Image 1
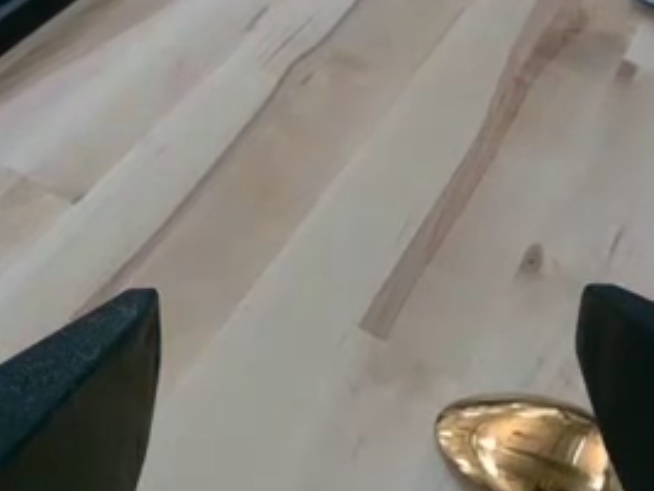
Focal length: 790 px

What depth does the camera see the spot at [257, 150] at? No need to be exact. around 37 cm
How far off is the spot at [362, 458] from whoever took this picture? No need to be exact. around 28 cm
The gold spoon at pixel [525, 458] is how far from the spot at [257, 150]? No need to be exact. around 18 cm
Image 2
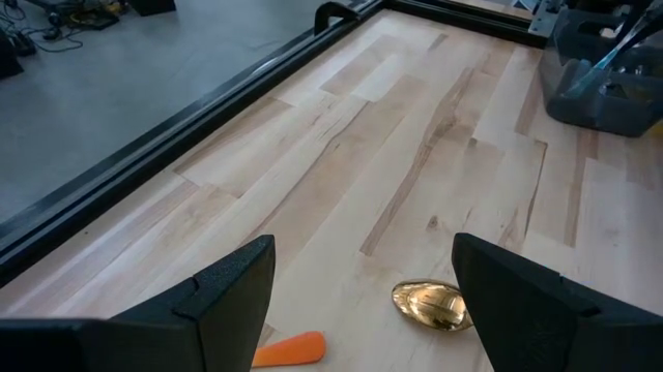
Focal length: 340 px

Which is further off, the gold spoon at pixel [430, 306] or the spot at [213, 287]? the gold spoon at pixel [430, 306]
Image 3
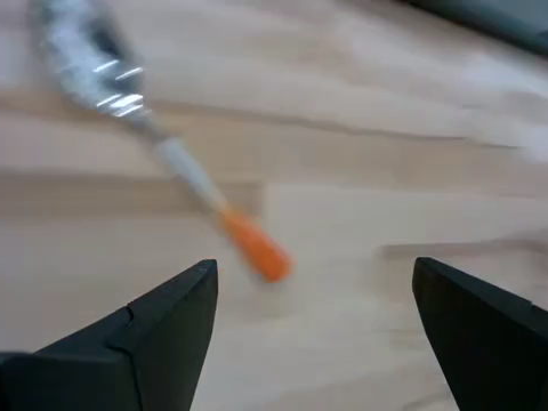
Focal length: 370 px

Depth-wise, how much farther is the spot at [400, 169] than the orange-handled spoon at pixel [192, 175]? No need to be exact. around 8 cm
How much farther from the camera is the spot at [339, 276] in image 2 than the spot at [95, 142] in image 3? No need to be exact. 8 cm
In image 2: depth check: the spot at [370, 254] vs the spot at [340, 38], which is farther the spot at [340, 38]
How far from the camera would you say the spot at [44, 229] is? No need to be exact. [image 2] around 30 cm
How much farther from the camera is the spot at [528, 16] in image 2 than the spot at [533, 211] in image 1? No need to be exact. 31 cm
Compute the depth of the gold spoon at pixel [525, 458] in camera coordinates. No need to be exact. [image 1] around 28 cm
